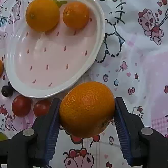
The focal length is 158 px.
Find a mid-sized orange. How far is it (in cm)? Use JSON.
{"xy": [86, 109], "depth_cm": 9.6}
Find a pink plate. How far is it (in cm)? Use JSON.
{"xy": [33, 89], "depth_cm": 23.5}
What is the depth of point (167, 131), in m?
0.150
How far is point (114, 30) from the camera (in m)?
0.220
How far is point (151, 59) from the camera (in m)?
0.194
